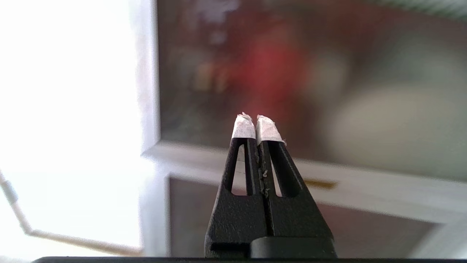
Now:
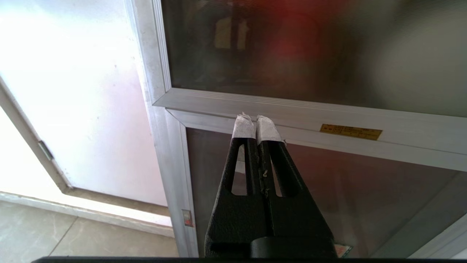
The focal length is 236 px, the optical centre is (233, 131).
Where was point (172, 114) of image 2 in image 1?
[158, 165]
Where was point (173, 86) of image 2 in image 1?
[161, 138]
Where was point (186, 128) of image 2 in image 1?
[170, 177]
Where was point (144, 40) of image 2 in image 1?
[141, 103]
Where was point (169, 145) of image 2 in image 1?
[152, 192]
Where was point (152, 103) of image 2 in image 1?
[141, 154]
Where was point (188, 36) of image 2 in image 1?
[179, 102]
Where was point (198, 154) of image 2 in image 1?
[179, 201]
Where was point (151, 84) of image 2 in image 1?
[142, 138]
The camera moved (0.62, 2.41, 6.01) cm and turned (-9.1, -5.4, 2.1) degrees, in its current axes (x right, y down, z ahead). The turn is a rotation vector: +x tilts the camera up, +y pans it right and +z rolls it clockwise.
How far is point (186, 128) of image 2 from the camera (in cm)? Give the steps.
Match in image 1: (170, 177)
Lens distortion: small
Corrected for the turn = (170, 177) rotated by (9.1, 5.4, -2.1) degrees = (195, 140)
Shift in y = 140 - 128 = 12 px
Pixels from centre = 140 - 131 = 9 px
Depth = (focal length * move down - pixels from centre * move ahead) / shift = (236 * 2.41 - 9 * 6.01) / 12 = (568.76 - 54.09) / 12 = 514.67 / 12 = 42.9 cm
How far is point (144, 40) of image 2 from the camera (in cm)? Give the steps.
Match in image 1: (141, 103)
Lens distortion: small
Corrected for the turn = (141, 103) rotated by (9.1, 5.4, -2.1) degrees = (162, 69)
Shift in y = 69 - 40 = 29 px
Pixels from centre = 69 - 131 = -62 px
Depth = (focal length * move down - pixels from centre * move ahead) / shift = (236 * 2.41 - (-62) * 6.01) / 29 = (568.76 - (-372.62)) / 29 = 941.38 / 29 = 32.5 cm
